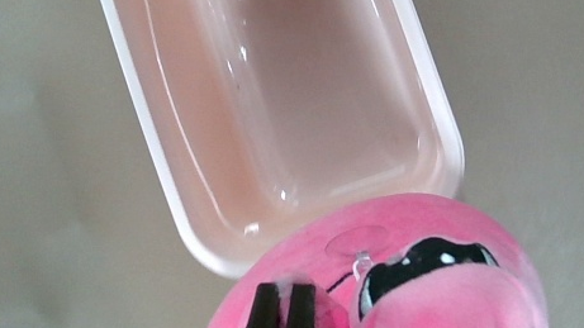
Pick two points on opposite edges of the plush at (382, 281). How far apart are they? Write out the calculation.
Physical span ≈ 9.3 cm
Opposite edges: (267, 252), (546, 322)
Span in the image = sqrt((546 - 267)^2 + (322 - 252)^2) = 288 px
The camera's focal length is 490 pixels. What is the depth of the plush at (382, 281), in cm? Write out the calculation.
Depth = focal length * physical span / span in the image = 490 * 9.3 / 288 = 15.8 cm
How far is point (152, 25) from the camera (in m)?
0.451
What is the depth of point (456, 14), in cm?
47.7
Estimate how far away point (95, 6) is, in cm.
57.3
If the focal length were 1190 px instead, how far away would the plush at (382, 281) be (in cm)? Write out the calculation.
Depth = focal length * physical span / span in the image = 1190 * 9.3 / 288 = 38.4 cm
